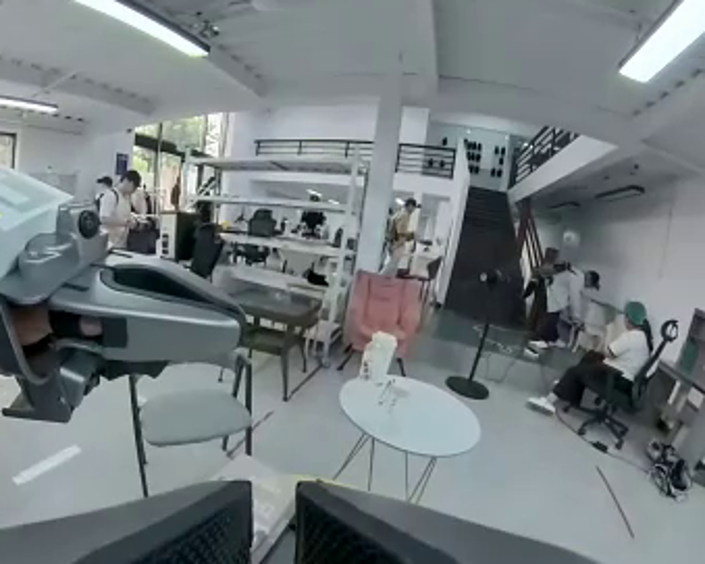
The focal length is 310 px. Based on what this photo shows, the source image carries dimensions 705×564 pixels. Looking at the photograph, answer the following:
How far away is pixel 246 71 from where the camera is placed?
3.177m

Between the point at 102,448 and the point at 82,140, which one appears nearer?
the point at 102,448

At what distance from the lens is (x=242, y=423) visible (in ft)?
3.766

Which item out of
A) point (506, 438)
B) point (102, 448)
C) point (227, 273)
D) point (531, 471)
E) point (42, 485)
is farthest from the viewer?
point (227, 273)

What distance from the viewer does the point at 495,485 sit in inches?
68.73

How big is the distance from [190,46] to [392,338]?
261.7 cm

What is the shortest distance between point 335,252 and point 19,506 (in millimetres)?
2978

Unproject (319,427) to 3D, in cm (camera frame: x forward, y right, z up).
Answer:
(200.0, -19.7, -97.9)

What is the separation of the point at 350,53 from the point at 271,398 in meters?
3.172

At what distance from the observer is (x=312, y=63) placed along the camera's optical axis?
307.8 centimetres

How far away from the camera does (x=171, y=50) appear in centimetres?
261.7

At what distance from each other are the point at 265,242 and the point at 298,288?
0.656 metres

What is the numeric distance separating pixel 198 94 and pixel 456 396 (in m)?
4.852

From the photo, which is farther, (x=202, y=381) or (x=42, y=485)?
(x=202, y=381)

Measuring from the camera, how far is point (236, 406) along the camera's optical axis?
4.115ft

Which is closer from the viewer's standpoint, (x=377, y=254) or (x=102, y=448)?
(x=102, y=448)

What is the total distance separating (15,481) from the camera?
811 millimetres

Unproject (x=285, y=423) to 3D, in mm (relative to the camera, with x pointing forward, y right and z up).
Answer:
(1964, -423, -950)

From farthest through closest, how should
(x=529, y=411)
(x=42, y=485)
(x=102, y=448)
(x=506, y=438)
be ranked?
(x=529, y=411)
(x=506, y=438)
(x=102, y=448)
(x=42, y=485)

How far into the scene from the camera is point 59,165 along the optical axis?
435.2 centimetres

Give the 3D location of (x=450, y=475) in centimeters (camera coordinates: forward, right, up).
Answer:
(178.0, 66.0, -116.5)

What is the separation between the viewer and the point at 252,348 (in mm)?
2236

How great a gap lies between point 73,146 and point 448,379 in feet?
24.034
